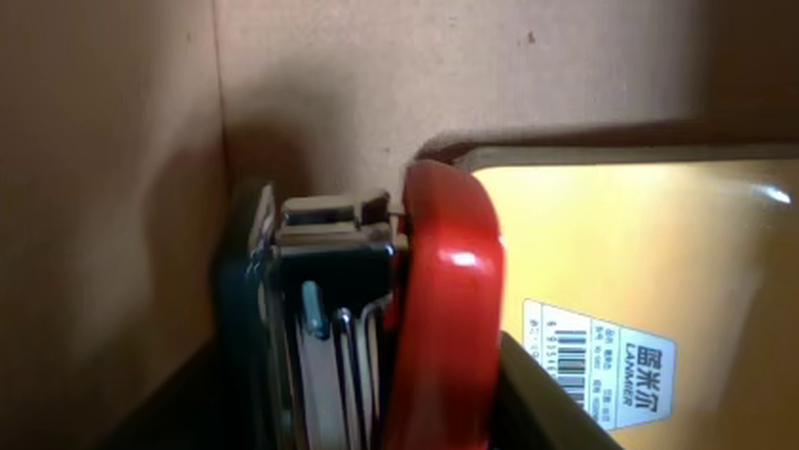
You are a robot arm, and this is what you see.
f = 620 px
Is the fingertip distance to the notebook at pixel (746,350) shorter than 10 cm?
yes
